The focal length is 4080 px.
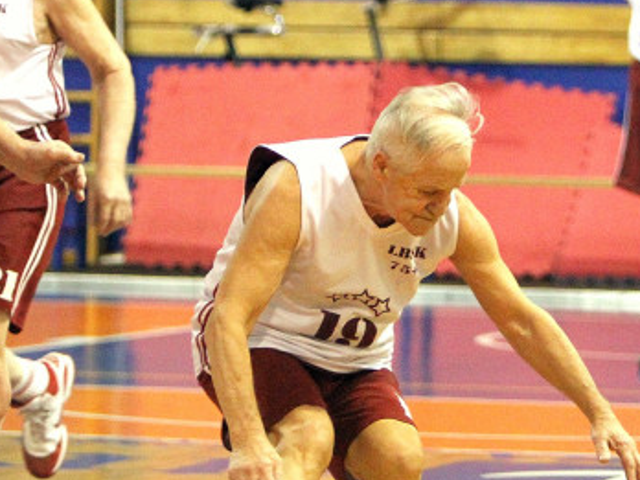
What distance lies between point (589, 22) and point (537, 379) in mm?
8582

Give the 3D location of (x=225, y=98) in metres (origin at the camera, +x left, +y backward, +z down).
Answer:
(0.63, -27.11, -0.94)

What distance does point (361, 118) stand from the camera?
26339mm

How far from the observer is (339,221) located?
26.1 feet

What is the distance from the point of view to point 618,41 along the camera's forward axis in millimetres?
26179

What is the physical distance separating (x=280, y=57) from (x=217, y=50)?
576 mm

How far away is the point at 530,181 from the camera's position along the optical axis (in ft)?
81.7

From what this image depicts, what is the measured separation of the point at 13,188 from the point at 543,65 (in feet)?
52.9

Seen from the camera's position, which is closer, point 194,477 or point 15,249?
point 15,249

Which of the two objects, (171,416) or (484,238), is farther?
(171,416)

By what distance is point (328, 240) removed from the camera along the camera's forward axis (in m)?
7.98

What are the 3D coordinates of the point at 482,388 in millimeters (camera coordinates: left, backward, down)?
(-684, -17132, 626)

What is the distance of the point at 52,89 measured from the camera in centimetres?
1095

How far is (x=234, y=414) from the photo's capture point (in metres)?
7.58

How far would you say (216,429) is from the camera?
575 inches

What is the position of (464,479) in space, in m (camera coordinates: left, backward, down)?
(-0.45, -12.69, 0.74)

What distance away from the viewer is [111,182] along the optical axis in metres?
9.63

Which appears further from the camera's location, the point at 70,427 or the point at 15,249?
the point at 70,427

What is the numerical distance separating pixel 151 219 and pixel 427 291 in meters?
2.48

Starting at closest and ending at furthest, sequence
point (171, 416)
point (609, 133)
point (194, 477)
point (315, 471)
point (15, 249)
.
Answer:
point (315, 471) < point (15, 249) < point (194, 477) < point (171, 416) < point (609, 133)

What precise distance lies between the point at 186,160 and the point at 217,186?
14.6 inches

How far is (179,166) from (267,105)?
2.31 feet

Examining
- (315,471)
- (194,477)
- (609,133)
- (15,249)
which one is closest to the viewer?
(315,471)
